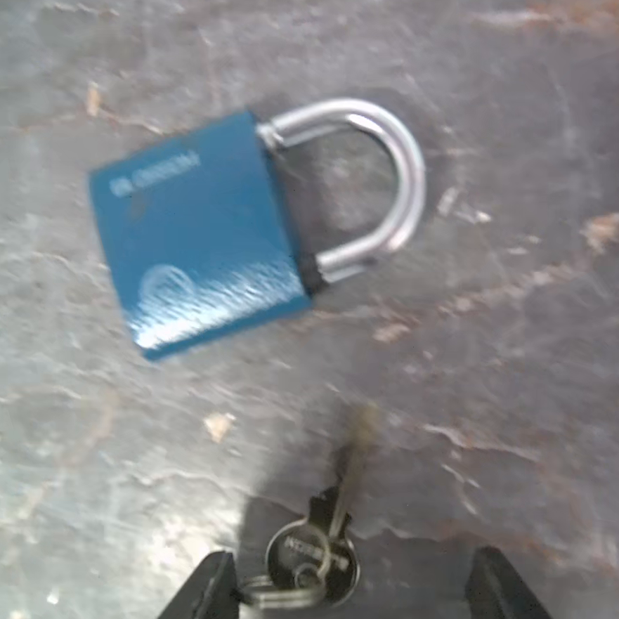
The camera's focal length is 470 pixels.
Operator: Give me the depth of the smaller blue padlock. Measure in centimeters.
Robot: 8.8 centimeters
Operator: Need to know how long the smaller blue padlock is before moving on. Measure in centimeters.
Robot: 6.2 centimeters
